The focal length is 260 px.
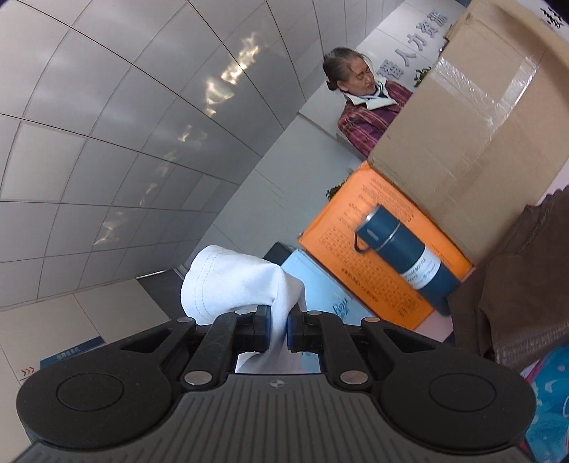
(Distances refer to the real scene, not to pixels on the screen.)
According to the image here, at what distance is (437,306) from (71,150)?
220.6 centimetres

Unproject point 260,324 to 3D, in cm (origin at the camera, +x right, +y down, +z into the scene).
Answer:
(-0.6, 3.2, 9.6)

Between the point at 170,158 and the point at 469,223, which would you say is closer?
the point at 469,223

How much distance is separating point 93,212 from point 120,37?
5.239 feet

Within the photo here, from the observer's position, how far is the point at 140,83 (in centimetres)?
156.5

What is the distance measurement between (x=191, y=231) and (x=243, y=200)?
1.003 meters

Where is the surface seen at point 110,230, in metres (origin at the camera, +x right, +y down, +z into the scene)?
(-1.780, -0.071, 2.471)

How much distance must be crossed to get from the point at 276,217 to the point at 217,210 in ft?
3.350

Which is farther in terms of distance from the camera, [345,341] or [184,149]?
[184,149]

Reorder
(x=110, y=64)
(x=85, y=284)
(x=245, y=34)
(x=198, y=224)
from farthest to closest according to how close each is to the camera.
(x=198, y=224) > (x=85, y=284) > (x=245, y=34) > (x=110, y=64)

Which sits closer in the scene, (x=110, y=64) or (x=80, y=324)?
(x=110, y=64)

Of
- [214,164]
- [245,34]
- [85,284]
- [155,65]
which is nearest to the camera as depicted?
[155,65]

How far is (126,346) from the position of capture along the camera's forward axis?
0.223 feet

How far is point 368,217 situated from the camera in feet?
1.287

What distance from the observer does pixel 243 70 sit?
2.347 m

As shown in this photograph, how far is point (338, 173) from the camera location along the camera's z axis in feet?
13.099

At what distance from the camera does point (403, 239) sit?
0.382 meters

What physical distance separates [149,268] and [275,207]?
7.404 ft

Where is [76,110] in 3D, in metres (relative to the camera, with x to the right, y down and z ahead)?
(-1.348, -0.854, 1.268)

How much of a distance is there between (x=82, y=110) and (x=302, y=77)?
2972 mm

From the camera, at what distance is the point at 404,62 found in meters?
3.381

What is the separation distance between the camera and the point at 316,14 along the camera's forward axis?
2305mm

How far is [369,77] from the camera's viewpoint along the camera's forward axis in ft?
3.059
